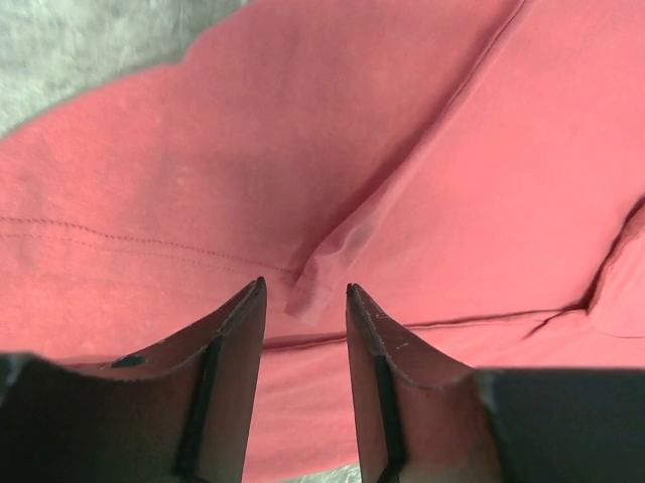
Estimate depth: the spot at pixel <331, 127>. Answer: Estimated at 16.7 centimeters.
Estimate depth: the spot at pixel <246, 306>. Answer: Estimated at 11.4 centimeters.
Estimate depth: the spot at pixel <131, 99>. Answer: Estimated at 13.7 centimeters.
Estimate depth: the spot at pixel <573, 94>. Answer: Estimated at 20.7 centimeters.
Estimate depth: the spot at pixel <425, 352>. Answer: Estimated at 8.4 centimeters.
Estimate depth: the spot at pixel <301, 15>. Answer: Estimated at 14.4 centimeters.
